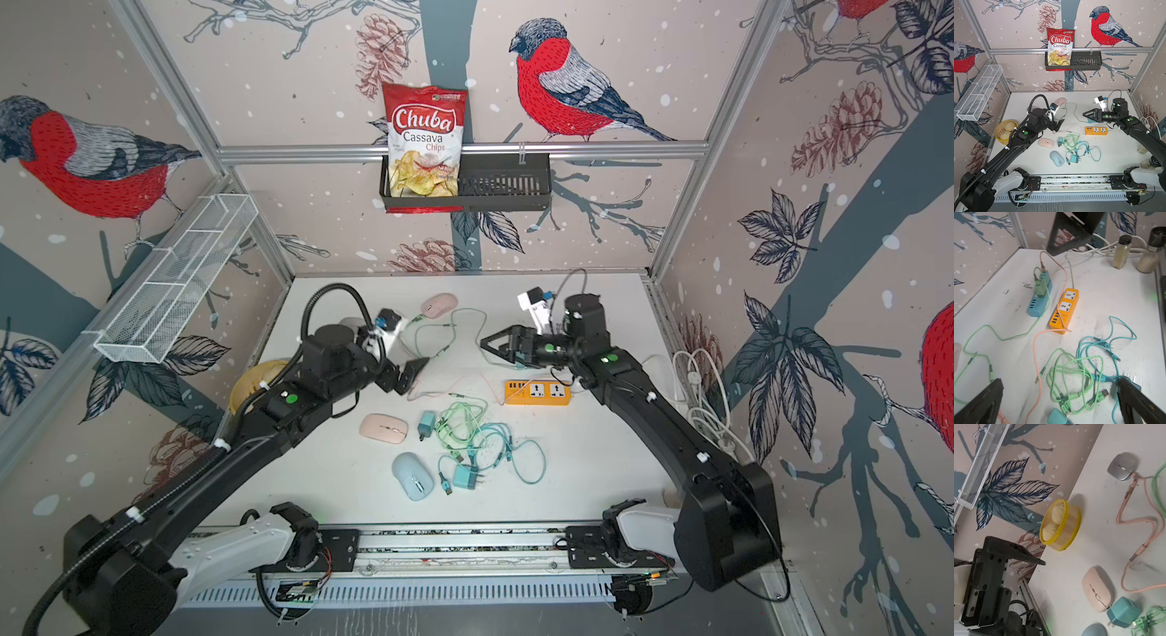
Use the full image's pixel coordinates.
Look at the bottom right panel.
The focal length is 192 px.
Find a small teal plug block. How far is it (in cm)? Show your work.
Position in the image: (1122, 611)
Edges: (1113, 624), (1133, 601)
Apparent span = √((1133 − 1113)² + (624 − 601)²) = 30 px
True span ≈ 5.3 cm
Depth = focal length × true span / apparent span = 192 × 5.3 / 30 = 33.9 cm
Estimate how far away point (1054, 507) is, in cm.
66.1
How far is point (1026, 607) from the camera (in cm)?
73.3
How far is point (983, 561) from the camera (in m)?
0.263
